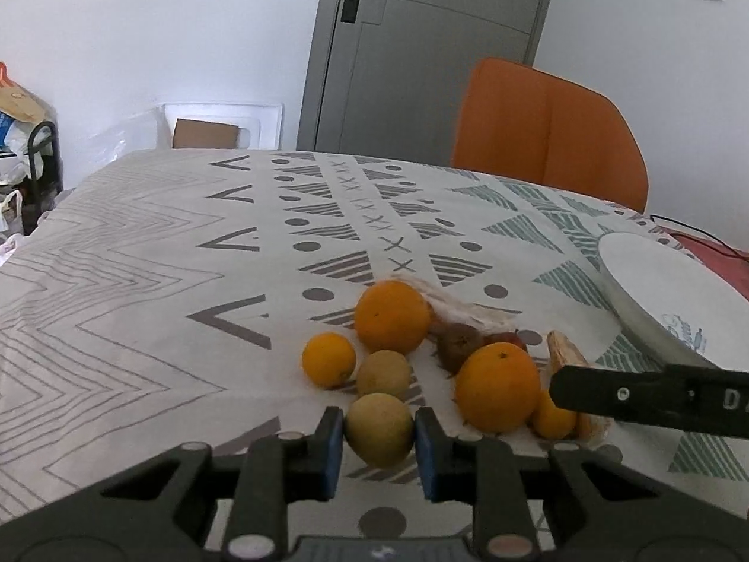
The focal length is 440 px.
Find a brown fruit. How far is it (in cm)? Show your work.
Position in the image: (456, 341)
Edge pixels: (440, 362), (471, 327)
Span in pixels = sqrt((471 - 440)^2 + (362 - 327)^2) = 47 px
Real span: about 2.5 cm
Depth = focal length * real span / span in pixels = 440 * 2.5 / 47 = 23.4 cm
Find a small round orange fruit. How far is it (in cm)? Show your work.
Position in the image: (328, 360)
Edge pixels: (328, 332), (328, 388)
Span in pixels = 388 - 332 = 56 px
Real span: about 2.5 cm
Depth = focal length * real span / span in pixels = 440 * 2.5 / 56 = 19.6 cm
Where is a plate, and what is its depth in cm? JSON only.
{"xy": [687, 314], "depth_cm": 33.3}
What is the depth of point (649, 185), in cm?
104.9
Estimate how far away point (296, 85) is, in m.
1.45
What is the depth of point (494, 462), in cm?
9.0
